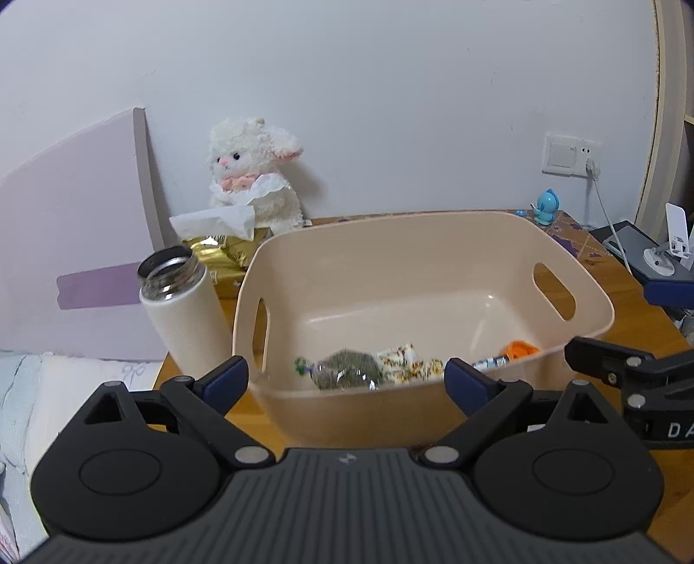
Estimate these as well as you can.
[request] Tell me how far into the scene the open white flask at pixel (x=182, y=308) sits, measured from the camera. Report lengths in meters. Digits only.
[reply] 0.224
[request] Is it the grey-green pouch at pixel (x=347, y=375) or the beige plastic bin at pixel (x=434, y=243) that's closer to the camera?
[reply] grey-green pouch
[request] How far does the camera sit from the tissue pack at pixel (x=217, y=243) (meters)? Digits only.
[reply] 0.420
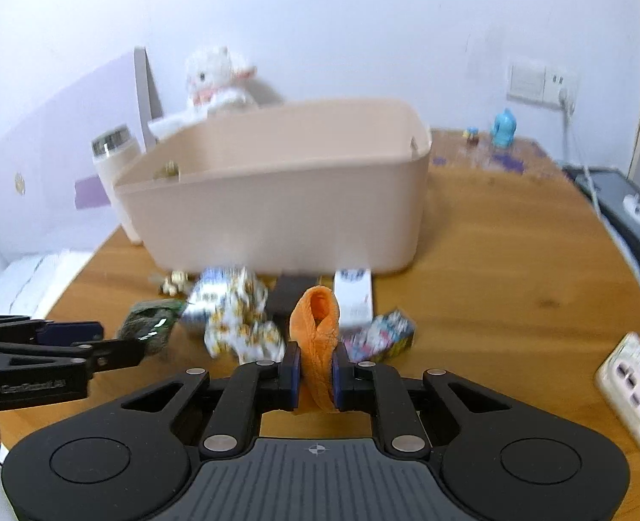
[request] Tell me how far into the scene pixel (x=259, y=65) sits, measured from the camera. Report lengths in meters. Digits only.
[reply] 0.562
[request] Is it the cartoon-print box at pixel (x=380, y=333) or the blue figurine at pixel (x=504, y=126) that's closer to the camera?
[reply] cartoon-print box
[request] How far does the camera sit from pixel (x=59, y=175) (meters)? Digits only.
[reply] 0.725
